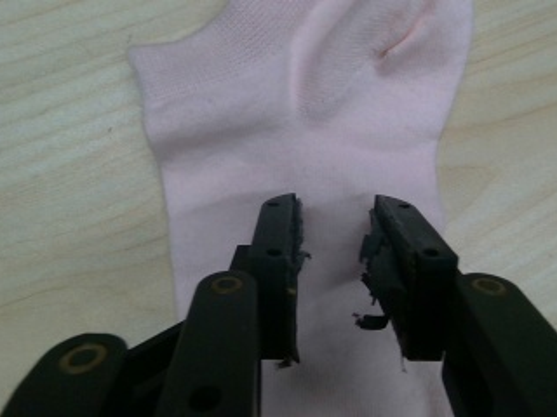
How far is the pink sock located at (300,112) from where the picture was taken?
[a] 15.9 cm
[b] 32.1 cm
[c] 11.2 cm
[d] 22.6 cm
[c]

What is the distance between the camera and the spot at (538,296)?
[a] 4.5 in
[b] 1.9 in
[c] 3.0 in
[a]

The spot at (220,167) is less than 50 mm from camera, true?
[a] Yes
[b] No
[b]

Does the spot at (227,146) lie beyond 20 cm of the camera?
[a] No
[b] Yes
[a]

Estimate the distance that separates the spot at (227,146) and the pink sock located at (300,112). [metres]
0.024 m

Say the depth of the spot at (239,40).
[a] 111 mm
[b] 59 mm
[a]

